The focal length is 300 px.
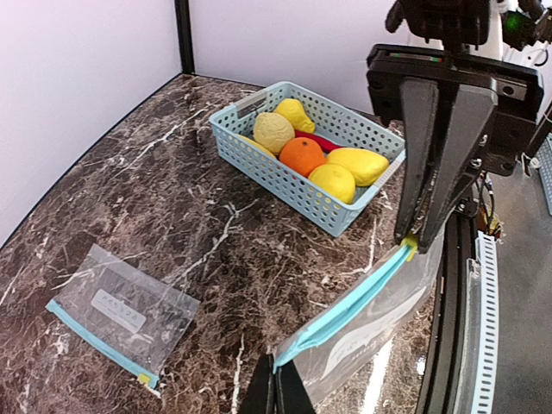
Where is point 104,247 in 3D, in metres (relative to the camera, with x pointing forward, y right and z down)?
(0.411, -0.256, 0.060)

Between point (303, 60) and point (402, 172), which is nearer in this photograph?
point (402, 172)

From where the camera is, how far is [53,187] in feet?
1.635

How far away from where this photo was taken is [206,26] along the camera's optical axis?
71.4 centimetres

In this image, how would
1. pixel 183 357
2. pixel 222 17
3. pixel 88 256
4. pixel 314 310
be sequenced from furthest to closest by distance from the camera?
1. pixel 222 17
2. pixel 88 256
3. pixel 314 310
4. pixel 183 357

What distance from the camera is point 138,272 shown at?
380mm

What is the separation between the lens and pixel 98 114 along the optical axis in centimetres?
57.1

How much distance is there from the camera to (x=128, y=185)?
19.34 inches

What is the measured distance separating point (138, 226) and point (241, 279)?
18.8cm

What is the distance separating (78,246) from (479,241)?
68.2cm

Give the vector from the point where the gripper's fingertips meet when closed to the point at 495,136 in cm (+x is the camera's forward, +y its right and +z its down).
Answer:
(3.7, 12.5, -9.4)

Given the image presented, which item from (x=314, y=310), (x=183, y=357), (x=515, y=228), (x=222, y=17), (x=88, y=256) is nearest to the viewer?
(x=183, y=357)

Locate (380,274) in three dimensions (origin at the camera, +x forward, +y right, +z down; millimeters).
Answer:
(113, 46, 27)

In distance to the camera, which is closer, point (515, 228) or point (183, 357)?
point (183, 357)

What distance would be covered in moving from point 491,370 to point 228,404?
365 millimetres

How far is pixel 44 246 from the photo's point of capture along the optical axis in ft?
1.316

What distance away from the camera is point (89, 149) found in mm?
573

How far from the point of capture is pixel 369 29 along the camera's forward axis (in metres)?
0.574

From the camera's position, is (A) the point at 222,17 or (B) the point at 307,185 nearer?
(B) the point at 307,185

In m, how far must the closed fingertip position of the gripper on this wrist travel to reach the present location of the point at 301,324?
0.281

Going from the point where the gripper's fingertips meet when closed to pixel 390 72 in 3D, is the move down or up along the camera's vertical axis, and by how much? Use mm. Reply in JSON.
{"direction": "up", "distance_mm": 123}

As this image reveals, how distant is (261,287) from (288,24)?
2.030ft

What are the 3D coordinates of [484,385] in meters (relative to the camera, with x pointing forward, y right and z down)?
(0.282, 0.300, 0.247)

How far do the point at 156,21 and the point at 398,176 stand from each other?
2.276 feet

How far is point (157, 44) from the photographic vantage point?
0.668 metres

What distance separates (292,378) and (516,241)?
1.977ft

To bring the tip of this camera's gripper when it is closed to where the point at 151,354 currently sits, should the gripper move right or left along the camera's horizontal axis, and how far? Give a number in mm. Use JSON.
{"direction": "left", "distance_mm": 148}
